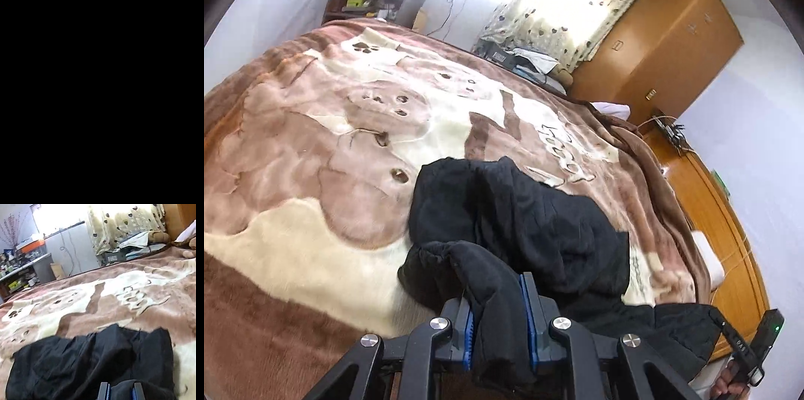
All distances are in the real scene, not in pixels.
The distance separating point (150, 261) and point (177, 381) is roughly 38 inches.
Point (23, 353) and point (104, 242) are 70 inches apart.
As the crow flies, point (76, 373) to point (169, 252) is 45 inches.
